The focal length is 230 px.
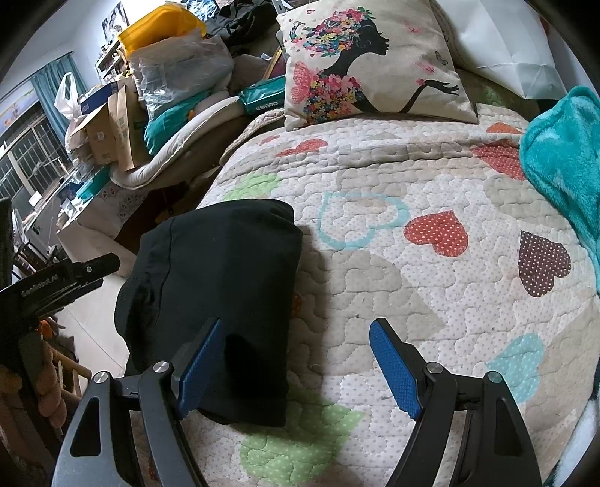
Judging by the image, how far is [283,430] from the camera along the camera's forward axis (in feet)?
0.412

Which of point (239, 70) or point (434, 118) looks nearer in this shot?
point (434, 118)

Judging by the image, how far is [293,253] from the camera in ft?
0.582

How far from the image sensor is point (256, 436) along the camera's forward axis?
0.413 feet

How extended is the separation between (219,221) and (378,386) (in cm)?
16.8

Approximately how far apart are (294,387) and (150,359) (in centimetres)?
11.4

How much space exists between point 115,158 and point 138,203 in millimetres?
362

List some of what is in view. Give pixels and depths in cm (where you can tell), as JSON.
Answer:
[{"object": "bed quilt", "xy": [412, 262], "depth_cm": 17.9}, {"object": "black pants", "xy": [217, 292], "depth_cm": 14.2}, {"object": "fluffy teal blanket", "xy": [566, 165]}, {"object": "pillow", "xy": [371, 60]}]

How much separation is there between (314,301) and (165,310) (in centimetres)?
12.2

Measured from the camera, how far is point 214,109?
0.473 meters

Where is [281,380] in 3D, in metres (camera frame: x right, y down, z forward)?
(-0.009, 0.075, 0.128)

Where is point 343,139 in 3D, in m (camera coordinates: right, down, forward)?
(0.076, -0.191, 0.331)

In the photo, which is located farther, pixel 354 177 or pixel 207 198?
pixel 207 198

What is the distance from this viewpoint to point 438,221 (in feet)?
0.632

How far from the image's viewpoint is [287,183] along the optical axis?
0.997 feet

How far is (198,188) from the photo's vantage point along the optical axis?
1.283 metres

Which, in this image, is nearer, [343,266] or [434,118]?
[343,266]

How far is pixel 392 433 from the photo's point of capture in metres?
0.104
